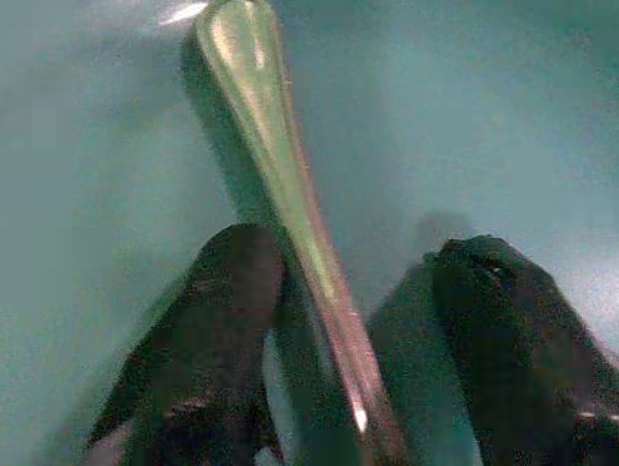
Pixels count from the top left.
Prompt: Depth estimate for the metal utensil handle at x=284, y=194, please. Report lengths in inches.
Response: 3.9 in.

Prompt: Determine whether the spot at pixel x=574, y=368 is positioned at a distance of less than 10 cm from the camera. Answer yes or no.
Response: Yes.

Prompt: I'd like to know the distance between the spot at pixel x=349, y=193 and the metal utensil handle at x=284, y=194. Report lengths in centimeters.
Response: 1.6 cm.

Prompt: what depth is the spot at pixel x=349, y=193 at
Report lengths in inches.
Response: 4.2 in.

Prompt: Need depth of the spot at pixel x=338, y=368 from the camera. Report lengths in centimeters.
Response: 8.9 cm.

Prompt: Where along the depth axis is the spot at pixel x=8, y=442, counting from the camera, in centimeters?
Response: 9.6 cm.

